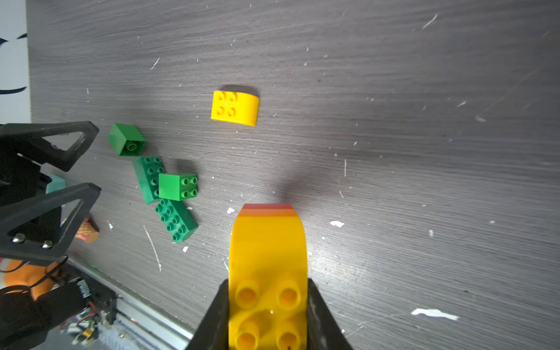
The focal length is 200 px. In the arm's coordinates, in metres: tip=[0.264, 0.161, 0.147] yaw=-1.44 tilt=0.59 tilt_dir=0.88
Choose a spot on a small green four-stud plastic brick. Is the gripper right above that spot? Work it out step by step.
Small green four-stud plastic brick: pixel (127, 141)
Spot straight below the gripper: (272, 288)
Offset right in the image ≈ -0.298 m
Offset up in the image ≈ 0.092 m
Image right, in the arm's axes = (cos(yaw), sin(yaw)) = (cos(-1.44), sin(-1.44)) = (0.130, -0.991)
Image up, in the arm's axes = (-sin(yaw), cos(yaw)) = (0.991, 0.130)
Move = offset right × image right + offset up × image up = -0.298 × (0.130, -0.991) + 0.092 × (0.991, 0.130) = (0.052, 0.307) m
Goal = tip + move = (0.264, 0.161) + (0.052, 0.307) = (0.316, 0.468) m
Length of the move = √(0.052² + 0.307²) = 0.311 m
Lined up (within 0.02 m)? 0.311 ≥ 0.02, so no
